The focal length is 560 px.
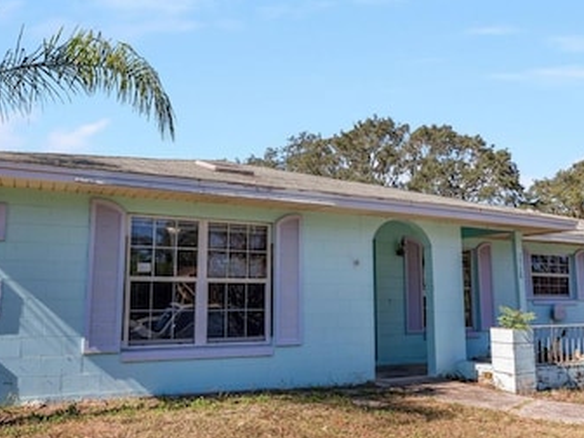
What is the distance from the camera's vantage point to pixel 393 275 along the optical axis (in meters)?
11.4

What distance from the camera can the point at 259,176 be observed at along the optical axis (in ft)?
31.9

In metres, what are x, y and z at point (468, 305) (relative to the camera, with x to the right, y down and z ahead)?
(3.68, 1.79, 11.48)

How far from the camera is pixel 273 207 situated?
839cm

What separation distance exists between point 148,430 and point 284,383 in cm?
288

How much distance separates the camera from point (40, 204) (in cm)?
717

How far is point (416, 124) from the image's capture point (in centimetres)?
3738

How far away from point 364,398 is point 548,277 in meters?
7.31

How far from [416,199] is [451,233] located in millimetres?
972

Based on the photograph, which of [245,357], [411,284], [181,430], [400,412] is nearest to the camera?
[181,430]

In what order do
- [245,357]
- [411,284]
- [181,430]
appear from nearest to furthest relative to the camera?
[181,430], [245,357], [411,284]

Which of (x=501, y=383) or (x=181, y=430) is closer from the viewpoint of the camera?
(x=181, y=430)

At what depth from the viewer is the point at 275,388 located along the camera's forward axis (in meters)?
8.13

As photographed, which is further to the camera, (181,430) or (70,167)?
(70,167)

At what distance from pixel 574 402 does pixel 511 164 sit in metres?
29.4

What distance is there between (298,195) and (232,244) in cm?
121

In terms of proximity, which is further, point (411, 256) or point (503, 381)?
point (411, 256)

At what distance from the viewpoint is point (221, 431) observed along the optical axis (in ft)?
18.5

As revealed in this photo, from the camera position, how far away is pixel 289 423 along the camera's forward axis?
6061mm

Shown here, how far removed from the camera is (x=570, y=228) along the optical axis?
10625 mm

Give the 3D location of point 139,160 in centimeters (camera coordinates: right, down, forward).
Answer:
(-259, -99, 968)

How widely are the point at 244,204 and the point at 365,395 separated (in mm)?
3226

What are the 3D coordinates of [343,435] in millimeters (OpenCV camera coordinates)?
(531, 2209, 5671)
